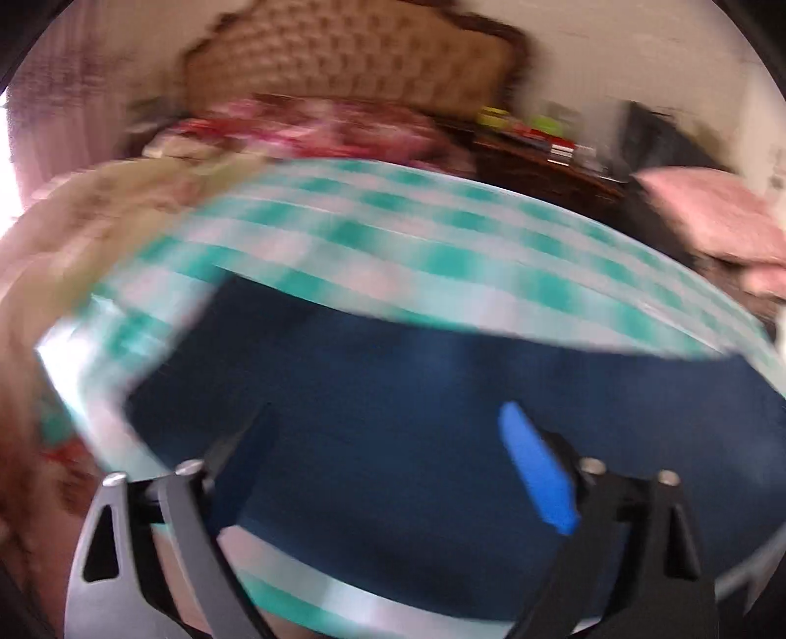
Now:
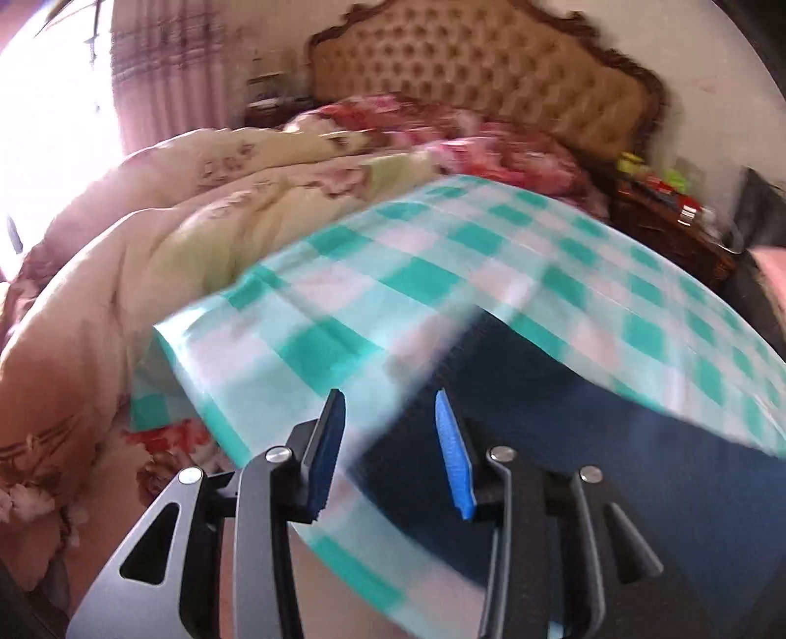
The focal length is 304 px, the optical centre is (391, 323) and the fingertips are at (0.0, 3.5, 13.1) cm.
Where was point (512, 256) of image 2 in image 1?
[304, 222]
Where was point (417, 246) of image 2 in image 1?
[214, 234]
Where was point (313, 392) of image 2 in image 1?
[118, 367]
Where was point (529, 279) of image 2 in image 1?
[314, 238]
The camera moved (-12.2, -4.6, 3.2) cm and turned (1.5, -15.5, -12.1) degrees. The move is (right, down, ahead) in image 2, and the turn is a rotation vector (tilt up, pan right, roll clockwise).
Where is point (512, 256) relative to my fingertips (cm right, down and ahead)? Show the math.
In image 1: (304, 222)
Lens distortion: too large to triangulate
Depth ≈ 31.9 cm
Right of the camera ≈ 13.7 cm
Down from the camera ≈ -7.6 cm
From the fingertips = (right, down, depth) - fingertips = (13.7, -7.6, 31.9) - (0.0, 3.5, 13.1) = (13.7, -11.1, 18.8) cm
Between the fingers? no
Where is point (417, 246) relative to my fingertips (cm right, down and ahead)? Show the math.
In image 1: (214, 234)
Lens distortion: too large to triangulate
Depth ≈ 32.0 cm
Right of the camera ≈ 2.8 cm
Down from the camera ≈ -8.4 cm
From the fingertips = (right, down, depth) - fingertips = (2.8, -8.4, 32.0) - (0.0, 3.5, 13.1) = (2.8, -11.9, 18.9) cm
Between the fingers? no
